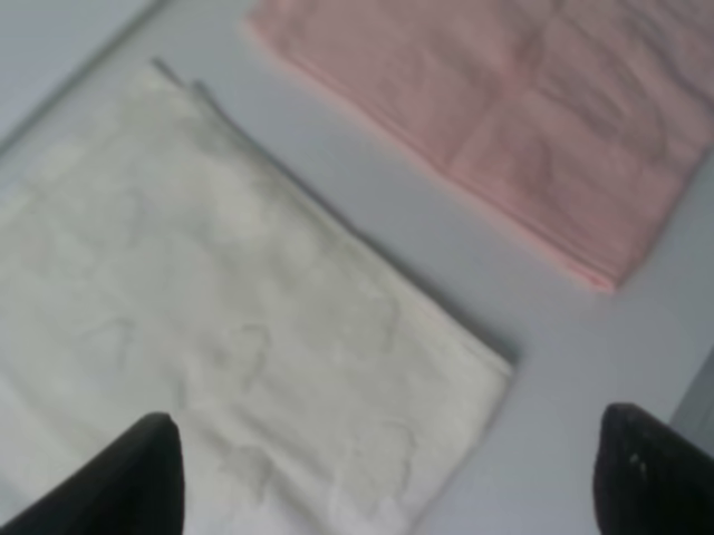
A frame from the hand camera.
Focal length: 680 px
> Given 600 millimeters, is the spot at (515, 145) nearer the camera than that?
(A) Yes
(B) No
(A) Yes
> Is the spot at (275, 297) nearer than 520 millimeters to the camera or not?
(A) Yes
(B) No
(A) Yes
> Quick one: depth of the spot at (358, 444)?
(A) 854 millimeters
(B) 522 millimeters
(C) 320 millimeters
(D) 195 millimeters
(C) 320 millimeters
